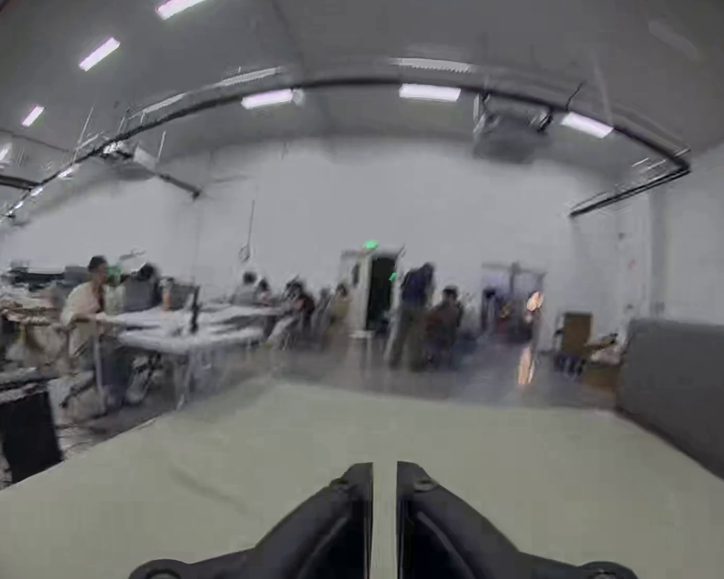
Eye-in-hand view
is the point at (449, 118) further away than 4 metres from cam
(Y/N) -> Y
